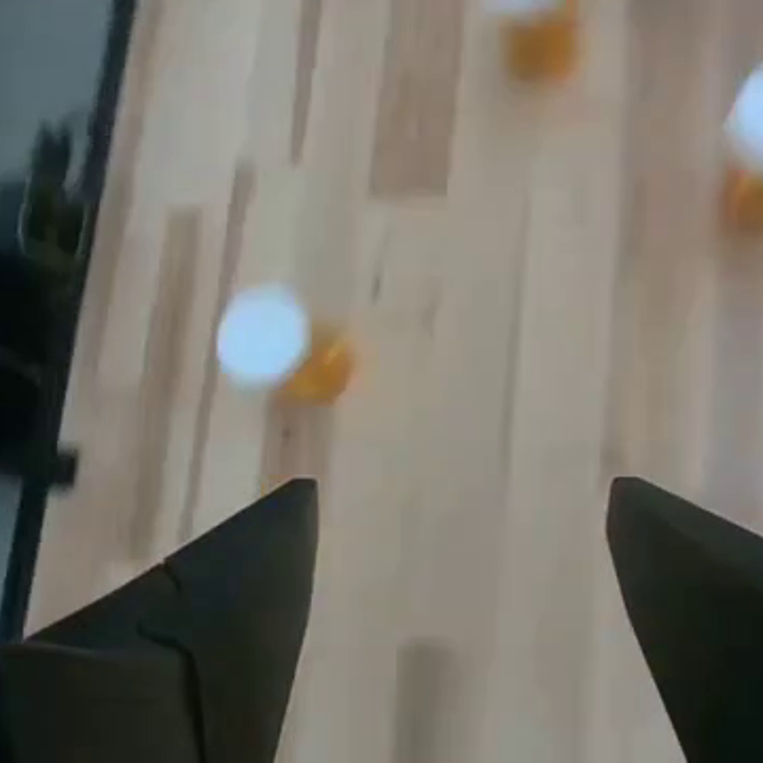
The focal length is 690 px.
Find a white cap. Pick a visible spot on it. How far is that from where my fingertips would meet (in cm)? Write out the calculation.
Where the fingertips would meet: at (465, 503), depth: about 10.9 cm
White cap: at (261, 329), depth: about 30.2 cm
Forward = object depth - fingertip depth = 30.2 - 10.9 = 19.3 cm
Right of the fingertips: about -7.0 cm
Down from the fingertips: about -4.3 cm
Straight-line distance = sqrt(forward^2 + right^2 + down^2) = sqrt(19.3^2 + (-7.0)^2 + (-4.3)^2) = 21.0 cm
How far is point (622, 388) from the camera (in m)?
0.320
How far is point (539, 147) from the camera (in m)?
0.355
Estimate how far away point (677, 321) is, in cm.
31.8
